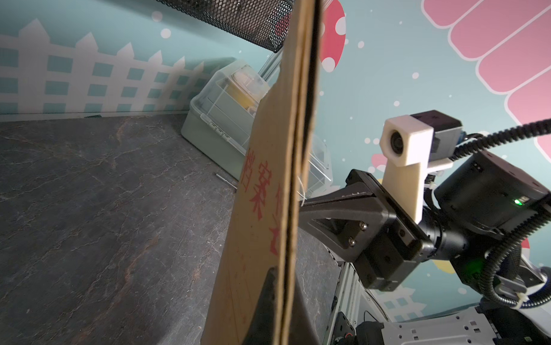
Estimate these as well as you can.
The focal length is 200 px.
> Can you estimate how far the spot at pixel (155, 267) is from the spot at pixel (76, 25)? Answer in cm.
~39.0 cm
> Which is nearer to us in this shot, the spot at pixel (155, 267) or the spot at pixel (178, 40)?
the spot at pixel (155, 267)
> Of the spot at pixel (250, 68) and the spot at pixel (76, 25), is the latter farther from the camera? Reply YES or NO.
NO
> Tell which is farther away: the spot at pixel (516, 320) or the spot at pixel (196, 148).
the spot at pixel (196, 148)
